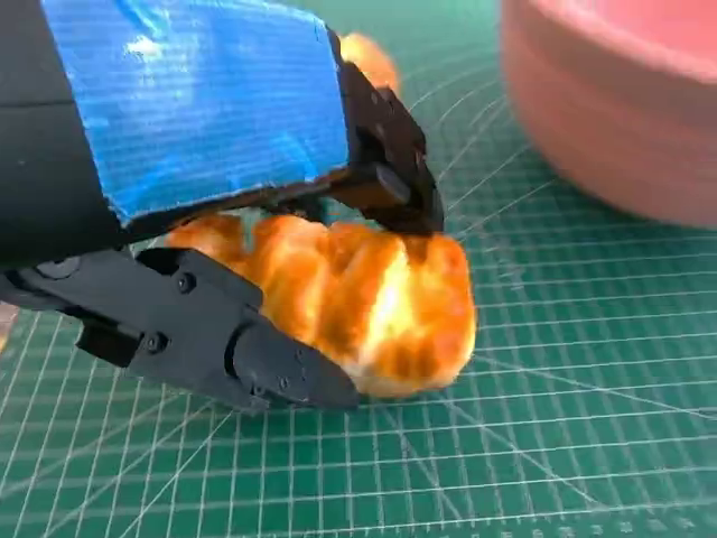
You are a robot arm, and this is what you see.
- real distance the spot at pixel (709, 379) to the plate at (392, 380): Can't see any plate
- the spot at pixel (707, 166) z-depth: 14.6 cm
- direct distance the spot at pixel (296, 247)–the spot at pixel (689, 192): 14.5 cm
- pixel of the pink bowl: (627, 101)
